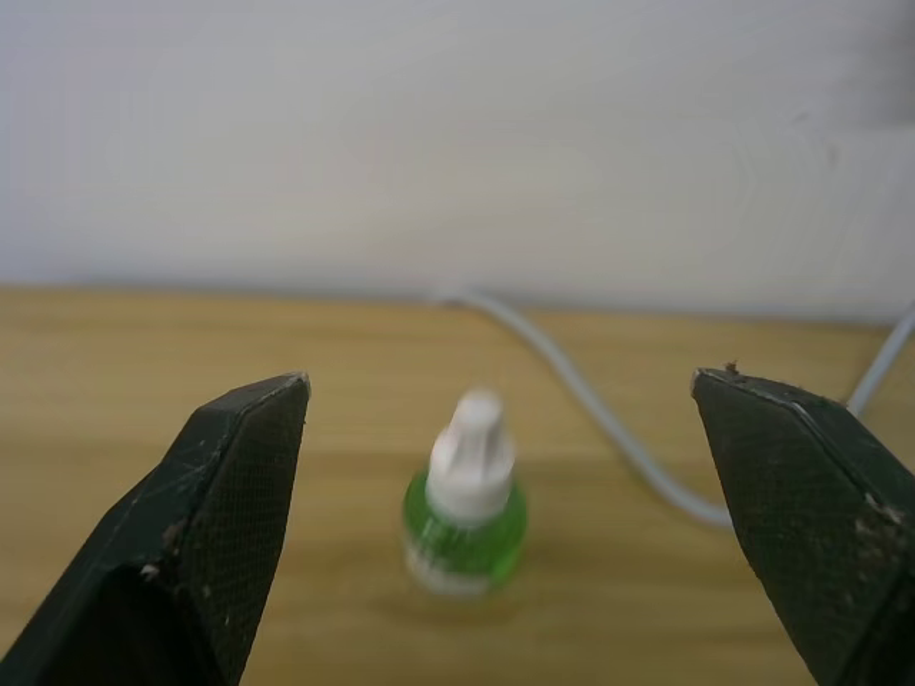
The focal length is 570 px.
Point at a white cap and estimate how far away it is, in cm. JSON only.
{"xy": [468, 485], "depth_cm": 16.6}
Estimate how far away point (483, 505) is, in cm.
17.1
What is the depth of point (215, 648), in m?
0.062
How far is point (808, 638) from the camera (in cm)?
6.9
